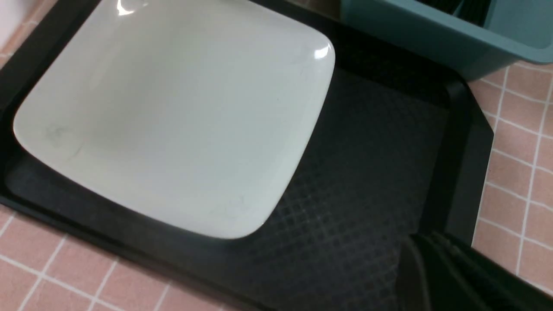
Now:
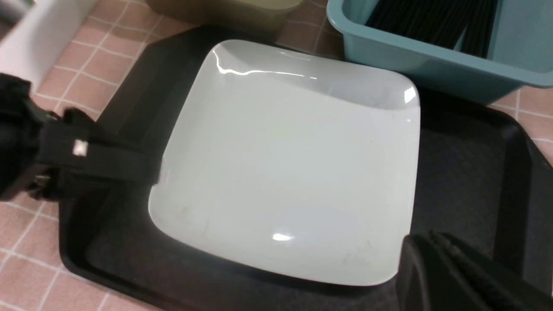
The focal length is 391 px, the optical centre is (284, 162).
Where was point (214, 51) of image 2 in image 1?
out of view
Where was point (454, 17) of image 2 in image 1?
out of view
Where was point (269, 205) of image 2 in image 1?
[247, 160]
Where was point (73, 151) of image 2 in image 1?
moved
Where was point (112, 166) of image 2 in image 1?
moved
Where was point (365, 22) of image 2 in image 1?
out of view
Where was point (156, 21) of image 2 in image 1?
out of view
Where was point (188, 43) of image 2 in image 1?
out of view
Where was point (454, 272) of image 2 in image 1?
on the gripper
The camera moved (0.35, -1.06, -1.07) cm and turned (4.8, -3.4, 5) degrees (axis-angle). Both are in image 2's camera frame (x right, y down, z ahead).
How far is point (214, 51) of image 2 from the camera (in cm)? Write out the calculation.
Same point in image 1: out of view, so can't triangulate
Depth by eye ≈ 44.2 cm
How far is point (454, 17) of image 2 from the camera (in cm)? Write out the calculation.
Same point in image 1: out of view, so can't triangulate
Depth by eye ≈ 49.2 cm
